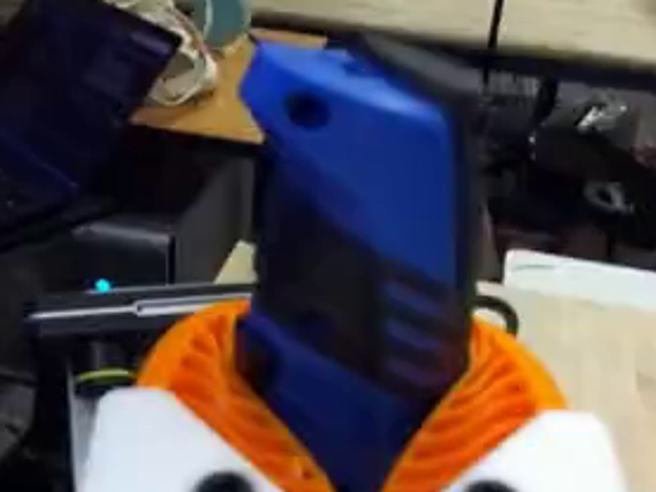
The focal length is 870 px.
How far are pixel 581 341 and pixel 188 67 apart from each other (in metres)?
0.918

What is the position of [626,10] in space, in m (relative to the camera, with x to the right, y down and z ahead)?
(0.860, -0.680, 2.496)

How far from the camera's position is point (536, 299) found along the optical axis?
0.865 meters

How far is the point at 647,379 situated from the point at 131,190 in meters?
0.994

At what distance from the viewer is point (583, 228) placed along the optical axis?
2.704m

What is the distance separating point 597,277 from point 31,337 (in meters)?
1.051

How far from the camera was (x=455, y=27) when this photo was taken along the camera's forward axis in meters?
2.155

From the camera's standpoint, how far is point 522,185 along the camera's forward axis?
2.827 meters

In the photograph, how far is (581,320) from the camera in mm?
838

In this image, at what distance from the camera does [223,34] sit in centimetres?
170.3

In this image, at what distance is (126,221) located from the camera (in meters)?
1.457

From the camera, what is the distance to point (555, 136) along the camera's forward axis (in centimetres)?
273.7

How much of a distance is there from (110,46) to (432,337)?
0.894 m

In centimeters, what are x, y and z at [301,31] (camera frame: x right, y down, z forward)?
(-6.3, -52.1, 211.1)

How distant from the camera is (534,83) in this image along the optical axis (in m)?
3.500

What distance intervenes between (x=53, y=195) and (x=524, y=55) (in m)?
1.490

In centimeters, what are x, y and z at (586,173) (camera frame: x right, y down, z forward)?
(81.1, -22.7, 271.6)
